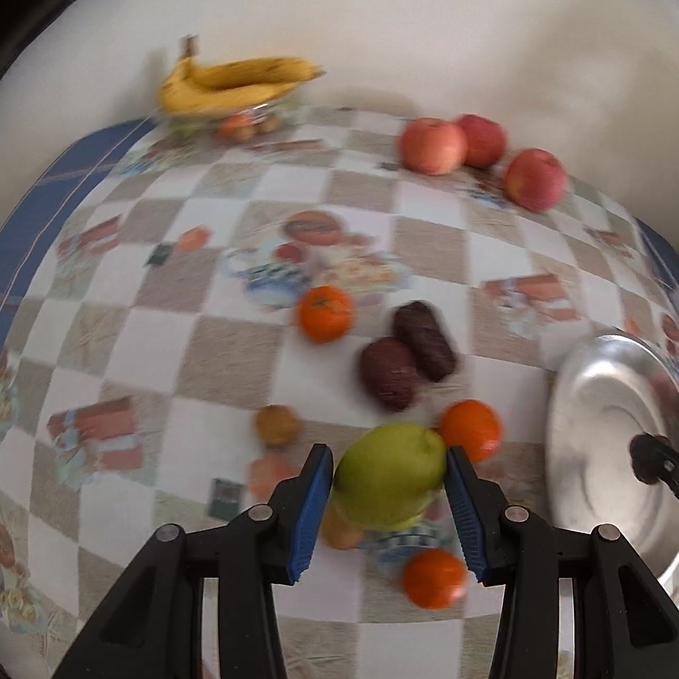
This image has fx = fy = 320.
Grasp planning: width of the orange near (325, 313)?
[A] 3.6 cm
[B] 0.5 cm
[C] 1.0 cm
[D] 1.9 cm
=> A
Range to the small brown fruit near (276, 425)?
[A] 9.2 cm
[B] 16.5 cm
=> B
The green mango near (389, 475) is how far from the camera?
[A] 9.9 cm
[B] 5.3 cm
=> A
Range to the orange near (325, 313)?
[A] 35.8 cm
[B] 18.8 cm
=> B
